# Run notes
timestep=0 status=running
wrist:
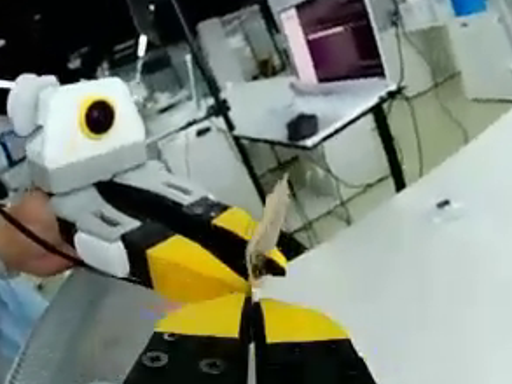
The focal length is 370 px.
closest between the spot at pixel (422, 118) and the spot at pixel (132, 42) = spot at pixel (422, 118)
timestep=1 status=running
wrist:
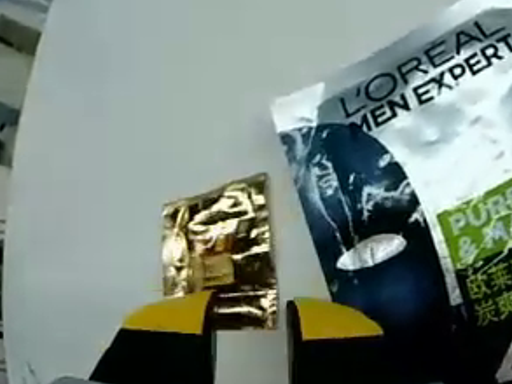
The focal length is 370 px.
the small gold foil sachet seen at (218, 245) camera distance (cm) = 16
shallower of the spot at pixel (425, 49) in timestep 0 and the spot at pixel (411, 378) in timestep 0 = spot at pixel (411, 378) in timestep 0
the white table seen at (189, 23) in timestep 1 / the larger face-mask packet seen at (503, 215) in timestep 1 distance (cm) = 20
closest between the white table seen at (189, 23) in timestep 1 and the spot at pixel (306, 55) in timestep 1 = spot at pixel (306, 55) in timestep 1
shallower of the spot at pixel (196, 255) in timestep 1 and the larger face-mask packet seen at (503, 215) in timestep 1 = larger face-mask packet seen at (503, 215) in timestep 1
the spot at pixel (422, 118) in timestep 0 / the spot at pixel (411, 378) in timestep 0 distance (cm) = 306
